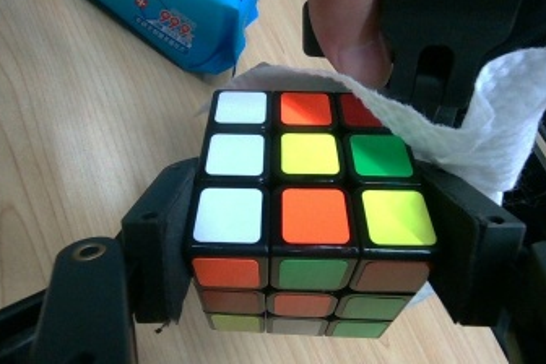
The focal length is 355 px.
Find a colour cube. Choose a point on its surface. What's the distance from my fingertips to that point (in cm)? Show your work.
Where the fingertips would meet: at (295, 189), depth ≈ 11.2 cm
Colour cube: at (306, 210), depth ≈ 8.5 cm
Ahead = object depth − fingertip depth = 8.5 − 11.2 = -2.7 cm
Right of the fingertips ≈ 0.0 cm
Down from the fingertips ≈ 0.3 cm
Total distance = √(ahead² + right² + down²) = √((-2.7)² + 0.0² + 0.3²) = 2.7 cm
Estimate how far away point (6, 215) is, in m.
0.137
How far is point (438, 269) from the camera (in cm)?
8.1
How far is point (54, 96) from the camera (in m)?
0.174
